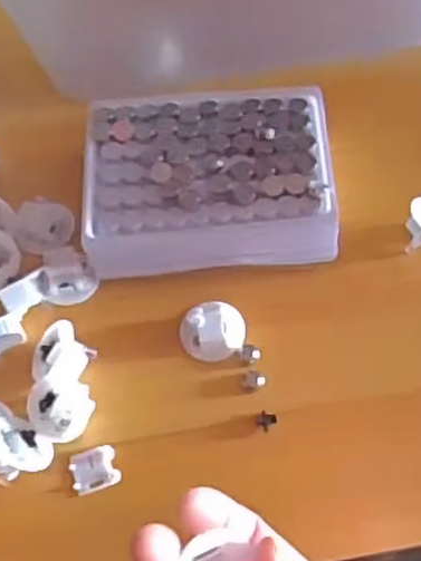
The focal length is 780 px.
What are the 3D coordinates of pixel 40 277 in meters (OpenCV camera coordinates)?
(-0.089, -0.002, 0.419)

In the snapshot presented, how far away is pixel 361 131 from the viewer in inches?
18.54

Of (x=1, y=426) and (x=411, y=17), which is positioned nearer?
(x=1, y=426)

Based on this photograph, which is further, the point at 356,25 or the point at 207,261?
the point at 356,25

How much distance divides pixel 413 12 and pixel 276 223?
0.177 meters

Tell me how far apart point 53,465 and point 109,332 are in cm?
7.5

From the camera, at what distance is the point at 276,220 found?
39.8cm

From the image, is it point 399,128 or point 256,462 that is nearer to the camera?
point 256,462

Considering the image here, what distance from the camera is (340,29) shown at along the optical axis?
486mm

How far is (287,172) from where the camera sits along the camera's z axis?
15.98 inches

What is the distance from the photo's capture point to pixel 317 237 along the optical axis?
39.8cm

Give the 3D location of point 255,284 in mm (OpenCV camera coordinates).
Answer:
(24, 2, 422)

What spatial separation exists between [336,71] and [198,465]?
10.34 inches

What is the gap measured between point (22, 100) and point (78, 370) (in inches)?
8.34

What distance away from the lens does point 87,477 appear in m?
0.386

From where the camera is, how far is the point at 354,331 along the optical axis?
16.14 inches

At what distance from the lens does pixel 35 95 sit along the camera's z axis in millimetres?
524

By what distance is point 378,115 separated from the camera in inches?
18.67

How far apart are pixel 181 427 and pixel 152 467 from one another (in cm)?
2.4

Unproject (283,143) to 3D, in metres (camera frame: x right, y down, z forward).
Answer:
(0.039, -0.073, 0.415)

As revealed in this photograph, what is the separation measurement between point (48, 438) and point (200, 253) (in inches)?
4.70
